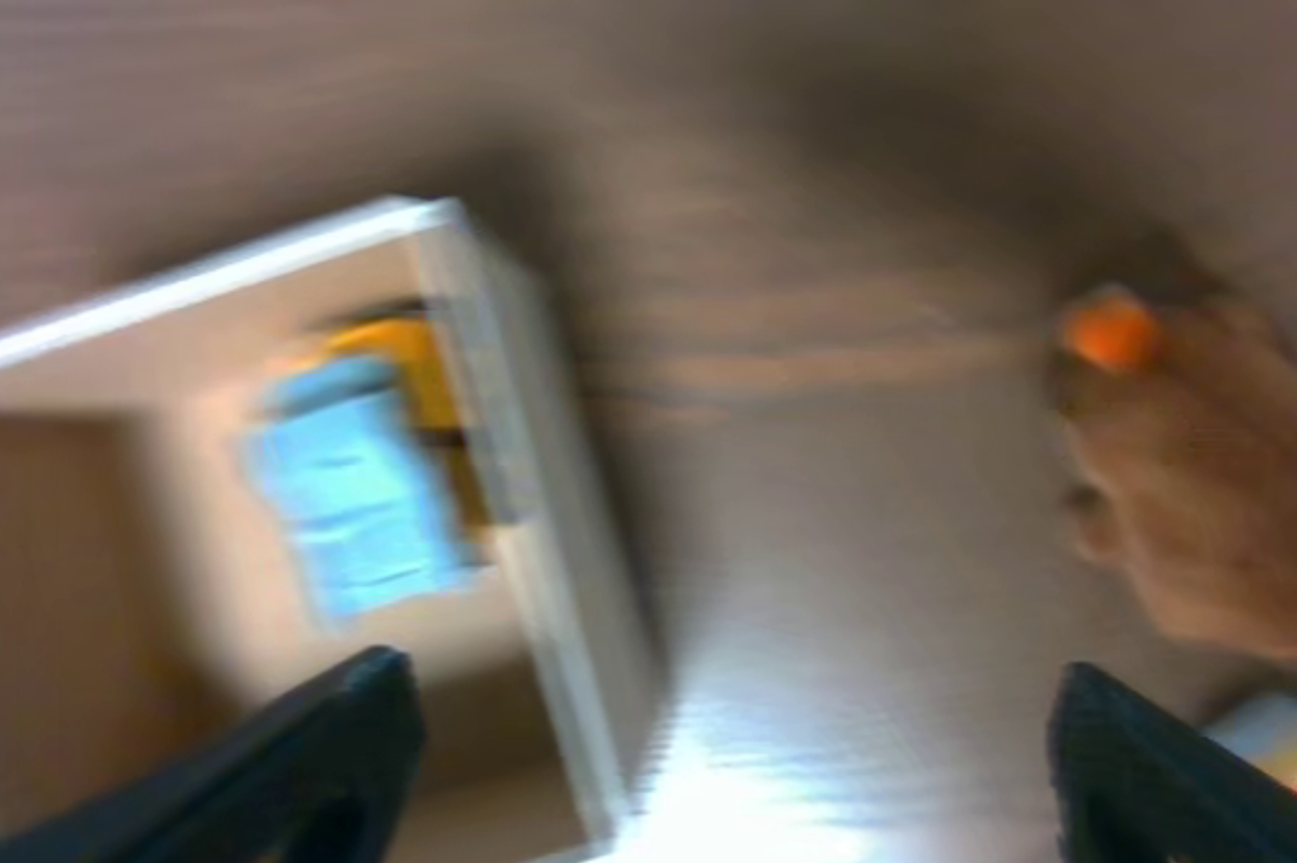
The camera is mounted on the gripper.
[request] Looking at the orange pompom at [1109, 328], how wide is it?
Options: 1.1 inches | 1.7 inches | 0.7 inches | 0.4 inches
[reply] 1.1 inches
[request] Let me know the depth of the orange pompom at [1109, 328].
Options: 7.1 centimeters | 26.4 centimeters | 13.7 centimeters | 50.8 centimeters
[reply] 26.4 centimeters
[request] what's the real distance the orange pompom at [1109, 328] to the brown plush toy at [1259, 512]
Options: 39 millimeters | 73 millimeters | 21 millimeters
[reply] 73 millimeters
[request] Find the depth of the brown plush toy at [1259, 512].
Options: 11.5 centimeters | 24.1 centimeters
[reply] 24.1 centimeters
